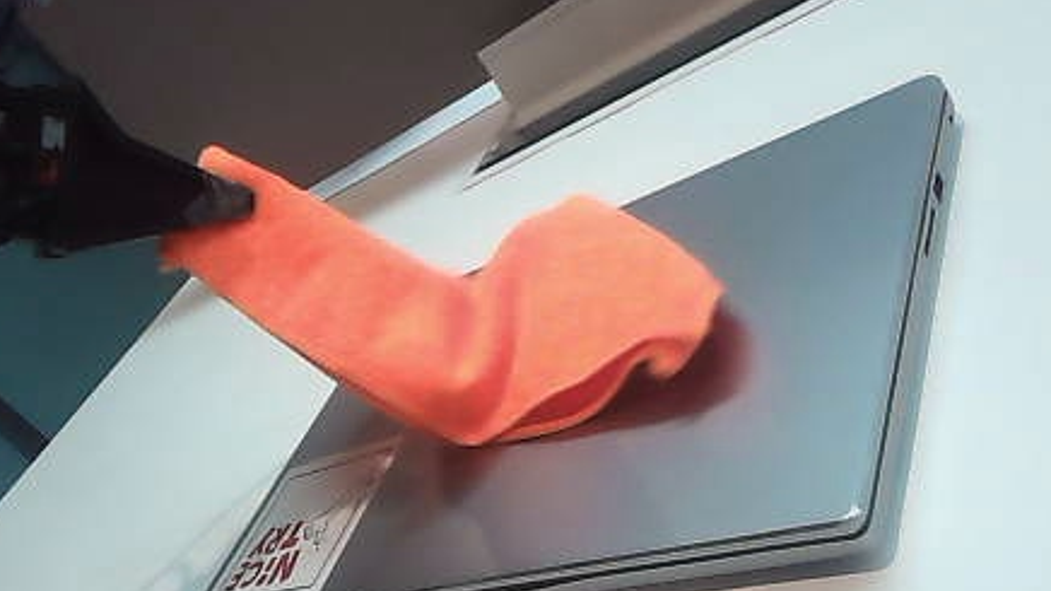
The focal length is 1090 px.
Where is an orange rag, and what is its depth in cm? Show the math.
Pixel: (507, 350)
Endpoints: (199, 277), (698, 343)
Size in the image = √((698 - 199)² + (343 - 277)²) = 503 px
Physical size ≈ 19.4 cm
Distance from the camera = focal length · physical size / size in the image = 1090 · 19.4 / 503 = 42.0 cm
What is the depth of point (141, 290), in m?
3.210
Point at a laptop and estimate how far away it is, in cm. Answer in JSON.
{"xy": [753, 469], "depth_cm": 32.1}
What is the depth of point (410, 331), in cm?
43.2
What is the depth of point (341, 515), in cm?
47.8
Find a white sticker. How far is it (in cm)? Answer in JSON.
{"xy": [288, 553], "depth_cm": 48.4}
